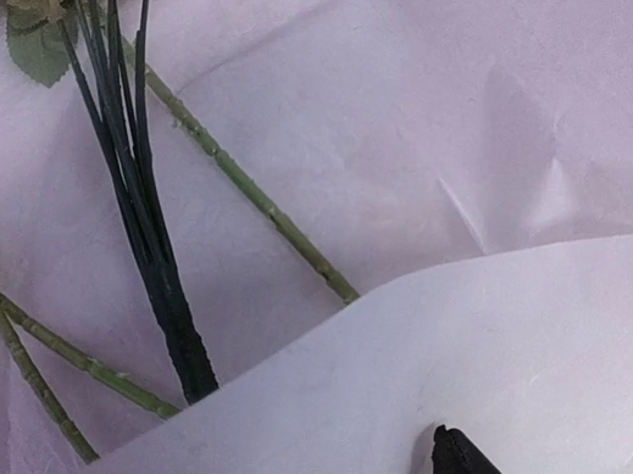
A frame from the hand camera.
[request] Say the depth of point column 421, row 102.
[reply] 0.15 meters
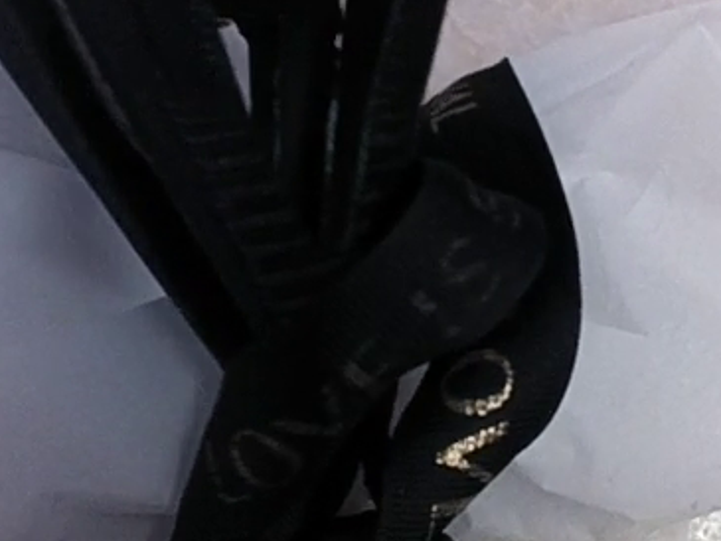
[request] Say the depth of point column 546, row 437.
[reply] 0.11 meters
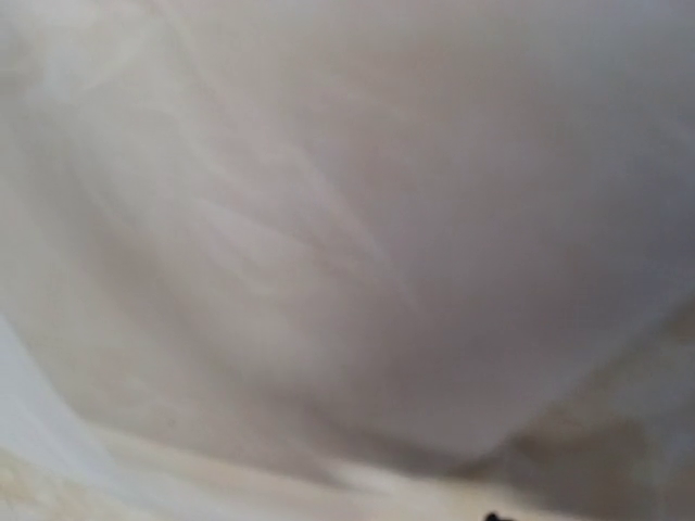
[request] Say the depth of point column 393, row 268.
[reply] 0.10 meters
